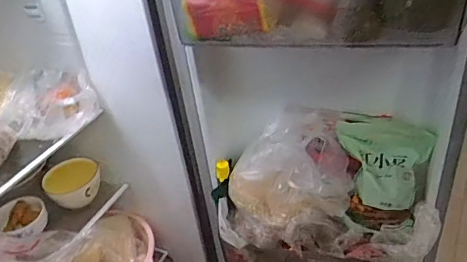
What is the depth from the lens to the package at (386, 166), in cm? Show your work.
Edge pixels: (379, 116), (379, 229)
Physical size parallel to the image plane ≈ 18.6 cm
Apparent size = 229 − 116 = 113 px
Focal length ≈ 440 px
Distance from the camera = focal length × physical size ÷ apparent size = 440 × 18.6 ÷ 113 = 72.4 cm
